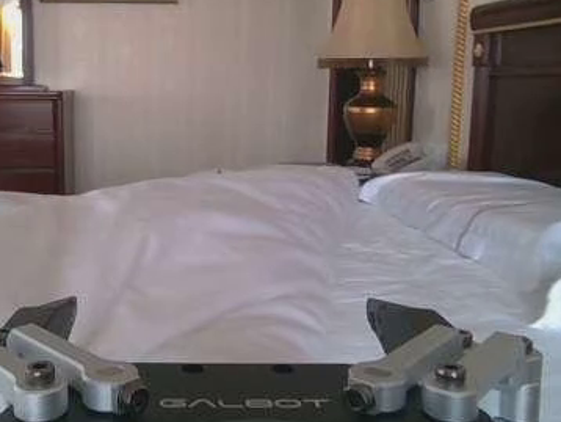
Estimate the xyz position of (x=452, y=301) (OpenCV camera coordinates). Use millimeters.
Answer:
(287, 153, 1107)

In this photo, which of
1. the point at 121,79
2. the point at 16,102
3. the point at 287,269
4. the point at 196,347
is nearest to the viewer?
the point at 196,347

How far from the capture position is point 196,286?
61.5cm

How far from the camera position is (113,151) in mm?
3539

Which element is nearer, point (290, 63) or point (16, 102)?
point (16, 102)

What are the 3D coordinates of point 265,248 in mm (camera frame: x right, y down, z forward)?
(-19, 43, 727)

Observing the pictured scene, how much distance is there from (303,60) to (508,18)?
1.923 metres

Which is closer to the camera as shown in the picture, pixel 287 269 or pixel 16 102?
pixel 287 269

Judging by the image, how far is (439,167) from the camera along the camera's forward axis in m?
2.404

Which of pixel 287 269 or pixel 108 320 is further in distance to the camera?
pixel 287 269

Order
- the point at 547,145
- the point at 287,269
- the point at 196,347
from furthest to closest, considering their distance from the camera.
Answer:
the point at 547,145 → the point at 287,269 → the point at 196,347

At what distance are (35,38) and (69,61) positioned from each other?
0.234 metres

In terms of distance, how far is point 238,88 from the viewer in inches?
143.03

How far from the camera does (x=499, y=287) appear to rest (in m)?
1.192

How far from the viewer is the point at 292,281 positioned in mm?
736

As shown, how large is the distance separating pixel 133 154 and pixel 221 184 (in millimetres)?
2865

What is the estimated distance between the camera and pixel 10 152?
9.748ft

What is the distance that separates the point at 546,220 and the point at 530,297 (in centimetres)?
23.6

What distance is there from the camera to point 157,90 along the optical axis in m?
3.525

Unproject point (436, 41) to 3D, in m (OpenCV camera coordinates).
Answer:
(0.593, -0.655, 2.427)

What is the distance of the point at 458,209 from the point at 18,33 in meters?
2.774

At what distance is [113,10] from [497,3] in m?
2.234

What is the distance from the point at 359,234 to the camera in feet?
5.035
